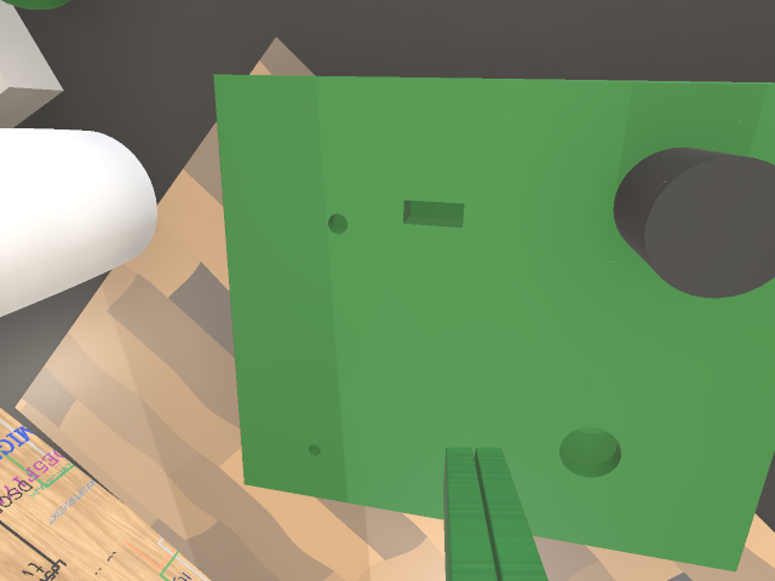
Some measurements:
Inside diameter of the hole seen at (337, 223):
7 millimeters
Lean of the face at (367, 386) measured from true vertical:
90°
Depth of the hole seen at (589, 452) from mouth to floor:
6 millimeters
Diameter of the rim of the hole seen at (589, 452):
20 millimeters
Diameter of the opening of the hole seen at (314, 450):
5 millimeters
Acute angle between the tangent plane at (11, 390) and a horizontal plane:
0°
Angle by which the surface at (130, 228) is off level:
87°
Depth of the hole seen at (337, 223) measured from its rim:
6 millimeters
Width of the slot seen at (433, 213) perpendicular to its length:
8 millimeters
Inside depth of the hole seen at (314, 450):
3 millimeters
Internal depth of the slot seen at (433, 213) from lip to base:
13 millimeters
